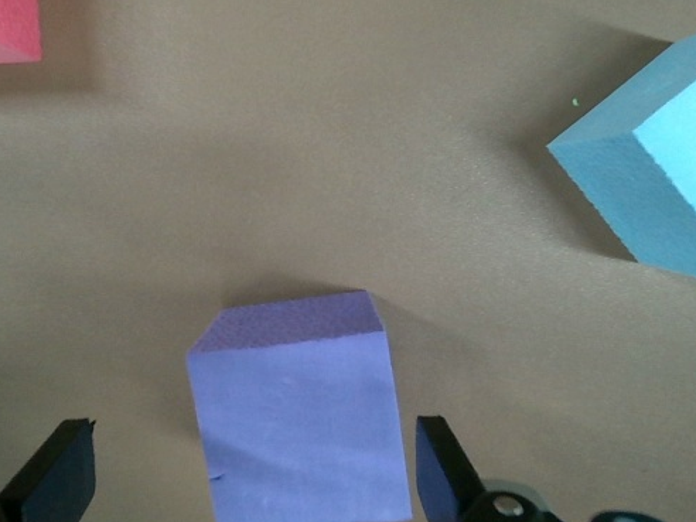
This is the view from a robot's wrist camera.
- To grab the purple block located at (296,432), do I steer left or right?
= right
